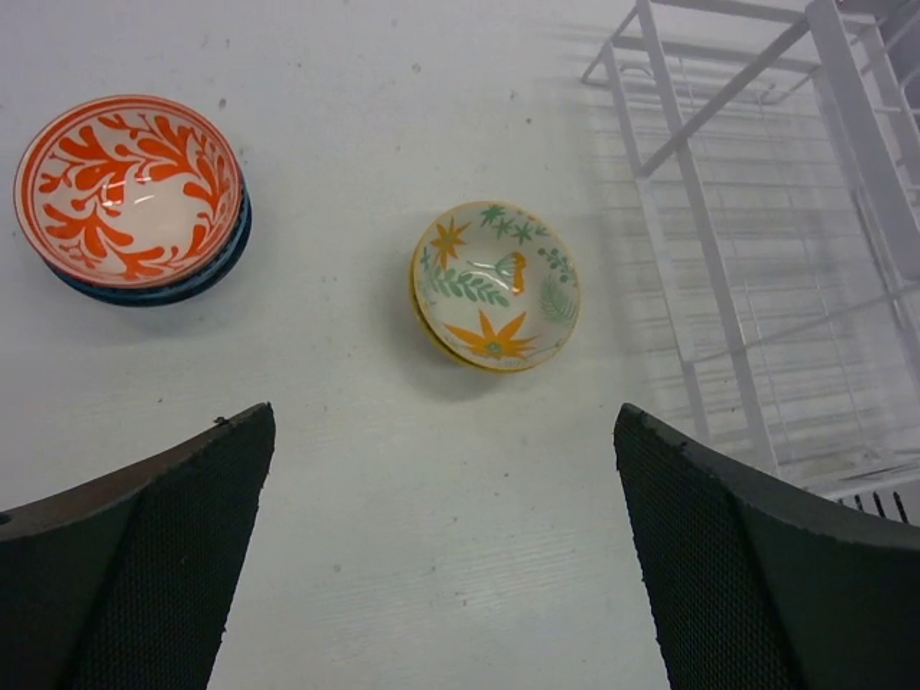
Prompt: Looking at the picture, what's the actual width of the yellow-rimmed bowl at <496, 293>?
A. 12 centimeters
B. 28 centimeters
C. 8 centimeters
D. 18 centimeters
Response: A.

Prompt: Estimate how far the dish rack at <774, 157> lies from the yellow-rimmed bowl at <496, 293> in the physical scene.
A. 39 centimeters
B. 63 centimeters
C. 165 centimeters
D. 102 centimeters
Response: A.

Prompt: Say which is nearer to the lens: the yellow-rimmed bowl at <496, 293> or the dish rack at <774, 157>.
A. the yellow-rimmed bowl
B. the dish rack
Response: A.

